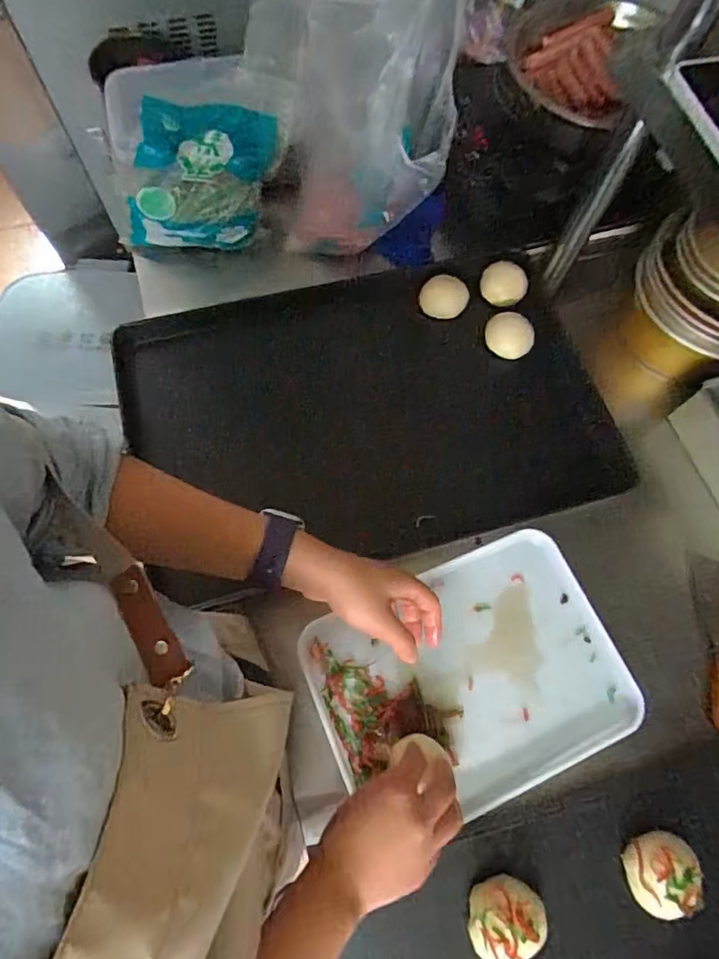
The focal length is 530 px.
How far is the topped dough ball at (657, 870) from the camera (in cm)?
50.6
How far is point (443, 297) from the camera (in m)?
0.72
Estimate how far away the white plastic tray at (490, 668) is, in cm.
57.6
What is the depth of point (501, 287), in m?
0.73
